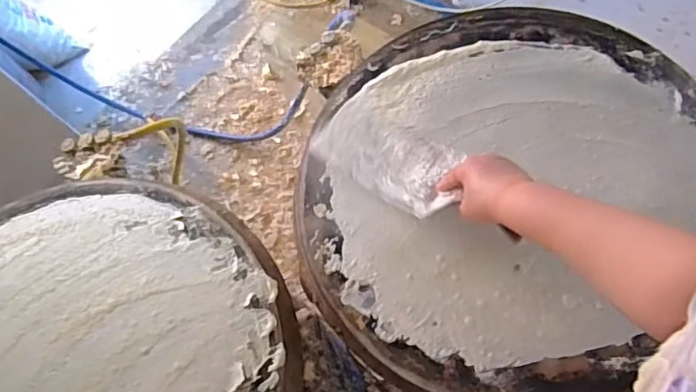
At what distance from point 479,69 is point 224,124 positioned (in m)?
1.097

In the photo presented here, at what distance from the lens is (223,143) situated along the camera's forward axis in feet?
5.634

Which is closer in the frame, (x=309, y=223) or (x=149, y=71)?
(x=309, y=223)

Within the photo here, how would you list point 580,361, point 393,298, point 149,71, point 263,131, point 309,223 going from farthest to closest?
point 149,71 > point 263,131 > point 309,223 > point 393,298 > point 580,361

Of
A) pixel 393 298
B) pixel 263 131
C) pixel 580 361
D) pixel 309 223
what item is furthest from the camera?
pixel 263 131

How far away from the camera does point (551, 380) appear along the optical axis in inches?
23.97

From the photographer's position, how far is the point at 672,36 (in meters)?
1.256

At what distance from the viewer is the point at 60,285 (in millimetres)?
766

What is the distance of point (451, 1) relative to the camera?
5.679 feet

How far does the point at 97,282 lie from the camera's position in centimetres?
75.6

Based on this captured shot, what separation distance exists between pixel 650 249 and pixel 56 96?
1.834 meters

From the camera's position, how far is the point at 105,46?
1.949 m

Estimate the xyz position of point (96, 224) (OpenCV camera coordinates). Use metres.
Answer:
(-0.344, 0.040, 0.801)

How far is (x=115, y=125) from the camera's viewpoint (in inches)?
70.49

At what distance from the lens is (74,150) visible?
957 millimetres

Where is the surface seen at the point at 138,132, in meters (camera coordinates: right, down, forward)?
(-0.358, -0.108, 1.000)

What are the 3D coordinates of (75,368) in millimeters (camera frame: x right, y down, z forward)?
(-330, 210, 708)

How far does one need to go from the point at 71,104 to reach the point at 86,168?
1008 mm

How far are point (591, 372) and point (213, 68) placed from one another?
1.541 m

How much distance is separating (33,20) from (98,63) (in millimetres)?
210

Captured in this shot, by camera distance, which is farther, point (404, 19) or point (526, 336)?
point (404, 19)

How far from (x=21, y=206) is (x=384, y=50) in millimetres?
571

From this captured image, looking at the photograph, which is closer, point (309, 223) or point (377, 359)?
point (377, 359)
